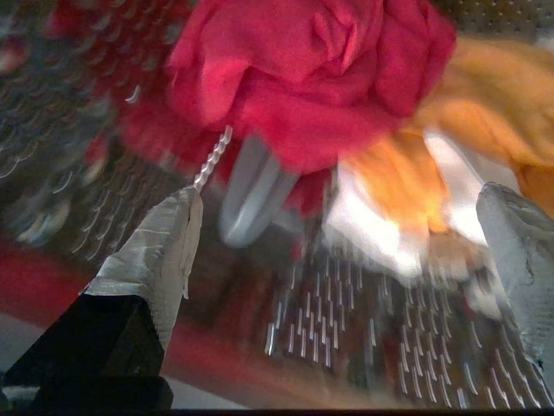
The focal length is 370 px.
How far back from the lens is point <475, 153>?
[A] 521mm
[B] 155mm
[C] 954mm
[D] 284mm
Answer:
[D] 284mm
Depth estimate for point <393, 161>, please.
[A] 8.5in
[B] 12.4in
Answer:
[B] 12.4in
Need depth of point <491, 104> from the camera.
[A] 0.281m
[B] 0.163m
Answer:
[A] 0.281m
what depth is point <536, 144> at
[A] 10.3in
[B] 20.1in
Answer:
[A] 10.3in
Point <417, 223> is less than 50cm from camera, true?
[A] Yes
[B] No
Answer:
[A] Yes
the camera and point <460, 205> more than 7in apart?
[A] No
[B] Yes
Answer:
[B] Yes
